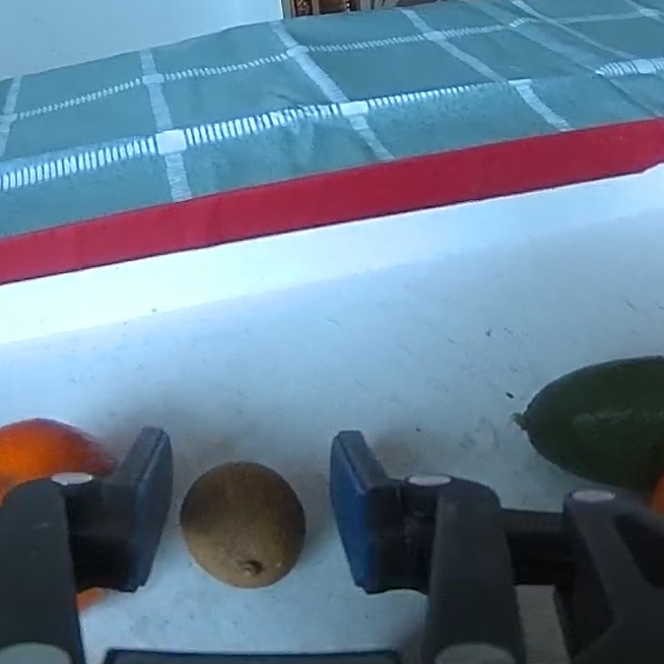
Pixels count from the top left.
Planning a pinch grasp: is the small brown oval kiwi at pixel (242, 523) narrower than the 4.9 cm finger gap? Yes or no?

yes

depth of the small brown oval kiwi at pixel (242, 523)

Approximately 14.5 cm.

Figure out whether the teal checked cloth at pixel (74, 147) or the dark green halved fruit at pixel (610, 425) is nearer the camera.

The dark green halved fruit is closest.

